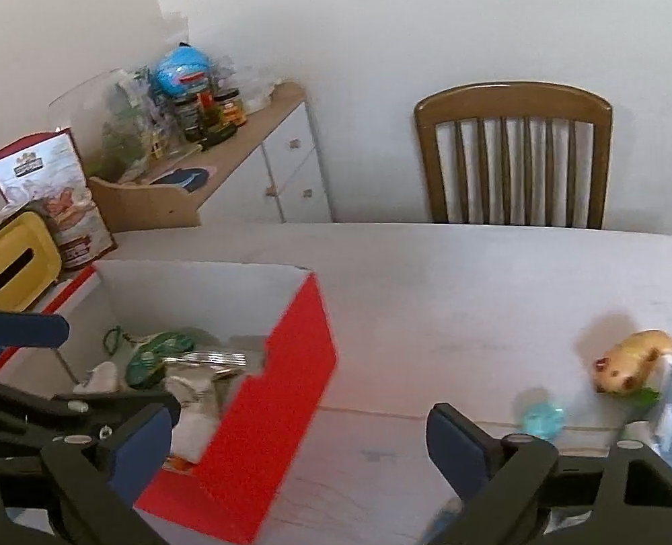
The z-distance from the camera to the tan hamster toy at x=631, y=361 is 36 centimeters.
Going straight from the small teal ball at x=541, y=418 to the side cabinet at x=231, y=166 covers 73 centimeters.
Looking through the camera, the red-sided cardboard box at x=285, y=382 is about 38 centimeters away.
From the viewpoint of this photo, the side cabinet at x=231, y=166 is 92 centimeters away.
In camera coordinates, the spot at pixel x=272, y=323 has a depth of 48 centimeters.
